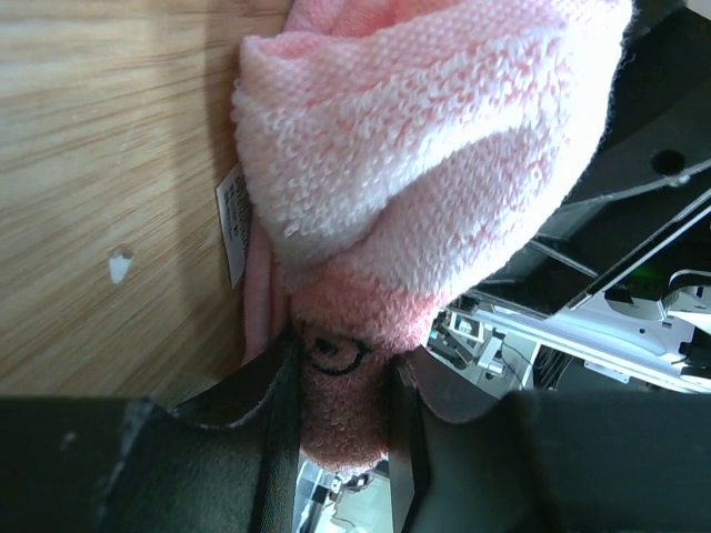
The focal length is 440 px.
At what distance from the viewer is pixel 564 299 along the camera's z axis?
15.8cm

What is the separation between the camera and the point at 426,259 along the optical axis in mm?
94

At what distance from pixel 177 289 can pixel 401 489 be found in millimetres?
60

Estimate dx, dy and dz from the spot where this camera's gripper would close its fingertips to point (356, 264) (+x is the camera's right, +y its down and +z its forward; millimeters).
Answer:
(3, -19, -52)

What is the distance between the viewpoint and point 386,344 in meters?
0.108

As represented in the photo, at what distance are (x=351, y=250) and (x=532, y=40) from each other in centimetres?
5.4

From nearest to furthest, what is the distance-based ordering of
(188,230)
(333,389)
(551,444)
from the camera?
(551,444)
(188,230)
(333,389)

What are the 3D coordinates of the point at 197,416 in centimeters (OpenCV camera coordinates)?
(-1.5, 1.4, 4.1)

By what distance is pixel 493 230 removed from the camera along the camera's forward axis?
0.298 ft

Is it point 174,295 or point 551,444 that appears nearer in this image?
point 551,444

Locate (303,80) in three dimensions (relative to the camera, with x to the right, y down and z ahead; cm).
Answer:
(-1.0, -3.6, 8.2)

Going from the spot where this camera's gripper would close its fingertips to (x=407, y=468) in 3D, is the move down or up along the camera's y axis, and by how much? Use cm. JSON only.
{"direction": "down", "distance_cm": 1.8}

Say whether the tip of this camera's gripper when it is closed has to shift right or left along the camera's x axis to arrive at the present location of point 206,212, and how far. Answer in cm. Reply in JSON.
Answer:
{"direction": "left", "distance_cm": 2.4}

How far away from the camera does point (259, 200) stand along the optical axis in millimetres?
90

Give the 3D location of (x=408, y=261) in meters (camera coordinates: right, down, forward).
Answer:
(0.011, -0.002, 0.094)

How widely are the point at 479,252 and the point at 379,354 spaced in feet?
0.118

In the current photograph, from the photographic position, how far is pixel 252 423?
61mm

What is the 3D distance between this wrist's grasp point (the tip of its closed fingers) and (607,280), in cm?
9.6

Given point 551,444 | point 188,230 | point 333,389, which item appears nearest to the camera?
point 551,444

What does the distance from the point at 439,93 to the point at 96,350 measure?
7.1 cm

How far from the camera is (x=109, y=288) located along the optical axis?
0.060 meters

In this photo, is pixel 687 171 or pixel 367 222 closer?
pixel 367 222

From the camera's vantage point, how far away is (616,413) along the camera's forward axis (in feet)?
0.113

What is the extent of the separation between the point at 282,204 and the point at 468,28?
0.161 feet

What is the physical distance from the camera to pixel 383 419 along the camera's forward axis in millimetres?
120

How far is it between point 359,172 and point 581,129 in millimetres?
47

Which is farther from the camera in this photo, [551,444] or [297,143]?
[297,143]
